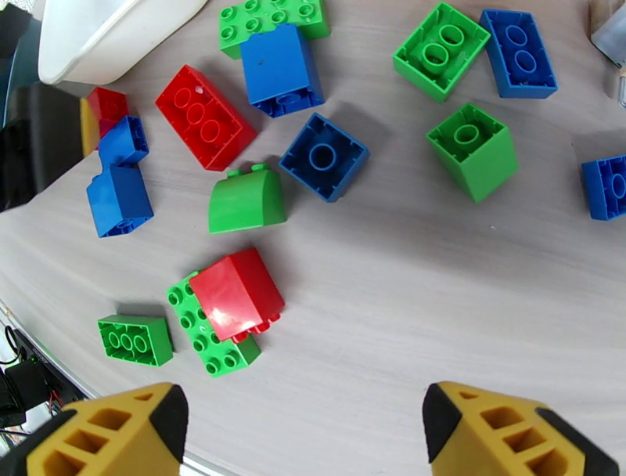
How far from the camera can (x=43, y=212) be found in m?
0.256

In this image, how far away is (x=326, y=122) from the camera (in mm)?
147

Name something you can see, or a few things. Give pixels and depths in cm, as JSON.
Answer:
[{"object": "green plate", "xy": [210, 352], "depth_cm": 18.5}, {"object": "red block", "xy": [235, 293], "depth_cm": 16.1}]

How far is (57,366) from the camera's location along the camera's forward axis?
0.933 ft

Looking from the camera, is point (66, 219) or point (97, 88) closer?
point (97, 88)

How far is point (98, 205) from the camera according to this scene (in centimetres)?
18.4

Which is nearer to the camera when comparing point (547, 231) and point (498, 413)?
point (498, 413)

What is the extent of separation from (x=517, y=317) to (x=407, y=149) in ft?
0.364

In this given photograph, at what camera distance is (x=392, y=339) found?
173 mm

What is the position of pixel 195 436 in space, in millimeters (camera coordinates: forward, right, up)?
(226, -98, -163)

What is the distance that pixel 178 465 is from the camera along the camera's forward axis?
77 mm

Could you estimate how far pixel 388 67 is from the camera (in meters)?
0.156

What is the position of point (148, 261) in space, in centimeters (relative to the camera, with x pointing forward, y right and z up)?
(21.3, -11.6, -1.5)

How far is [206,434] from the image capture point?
0.727 feet

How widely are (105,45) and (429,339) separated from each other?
268 millimetres

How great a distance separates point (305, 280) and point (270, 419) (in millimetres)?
106

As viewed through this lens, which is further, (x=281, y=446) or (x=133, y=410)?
(x=281, y=446)

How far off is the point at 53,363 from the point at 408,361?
406mm
